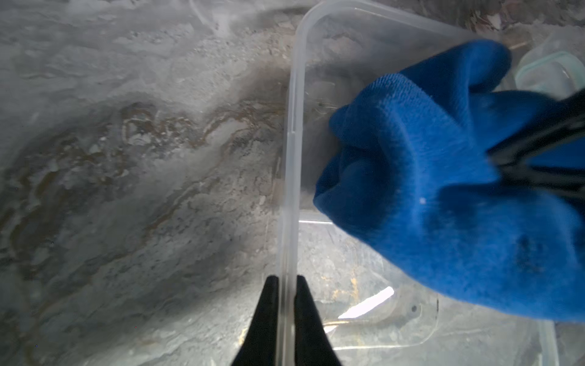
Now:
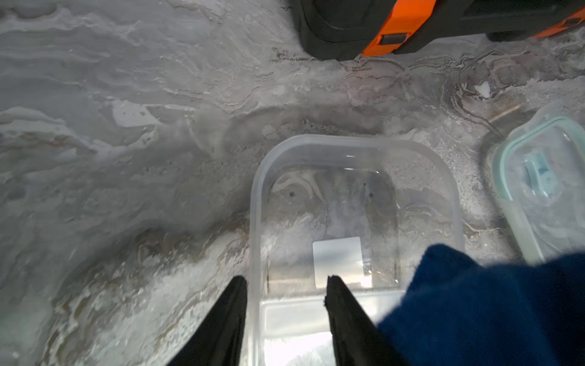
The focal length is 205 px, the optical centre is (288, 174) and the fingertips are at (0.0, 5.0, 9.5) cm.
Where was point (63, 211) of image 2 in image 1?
[22, 65]
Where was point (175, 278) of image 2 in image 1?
[169, 163]
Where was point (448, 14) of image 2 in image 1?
out of view
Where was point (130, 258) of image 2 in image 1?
[112, 133]
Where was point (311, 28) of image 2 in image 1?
out of view
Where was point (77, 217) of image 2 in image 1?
[41, 75]
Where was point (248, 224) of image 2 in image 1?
[257, 114]
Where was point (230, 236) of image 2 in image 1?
[236, 125]
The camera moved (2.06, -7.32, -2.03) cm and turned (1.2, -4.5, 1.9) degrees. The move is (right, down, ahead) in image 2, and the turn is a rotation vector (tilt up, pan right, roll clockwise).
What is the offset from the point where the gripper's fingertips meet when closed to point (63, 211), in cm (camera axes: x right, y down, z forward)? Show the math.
In image 1: (22, 65)
Lens distortion: small
With the camera's turn undone = (22, 65) rotated by (-1.2, 4.5, -1.9) degrees = (61, 88)
Disparity in y = 88 - 211 = -123 px
Pixels from centre = 88 - 174 = -86 px
Depth = (focal length · move down - pixels from centre · move ahead) / disparity = (205 · (-7.32) - (-86) · (-2.03)) / (-123) = (-1500.6 - 174.58) / (-123) = -1675.18 / (-123) = 13.6 cm
Right of the camera = (x - centre x) · depth / focal length = (63 - 288) · 13.6 / 205 = -14.9 cm
Down from the camera = (y - centre y) · depth / focal length = (211 - 174) · 13.6 / 205 = 2.5 cm
From the fingertips = (right, down, depth) - fingertips = (-14.9, 2.5, 13.6) - (0.0, 5.0, 9.5) = (-14.9, -2.5, 4.1) cm
Would closing now pinch that exact spot? no
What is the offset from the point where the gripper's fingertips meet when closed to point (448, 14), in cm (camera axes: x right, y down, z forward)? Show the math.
In image 1: out of view, so can't triangulate
Depth by eye ≈ 16.2 cm
Right of the camera ≈ 12.7 cm
Down from the camera ≈ -11.8 cm
From the fingertips = (right, down, depth) - fingertips = (12.7, -11.8, 16.2) - (0.0, 5.0, 9.5) = (12.7, -16.8, 6.7) cm
Would closing now pinch that exact spot? no
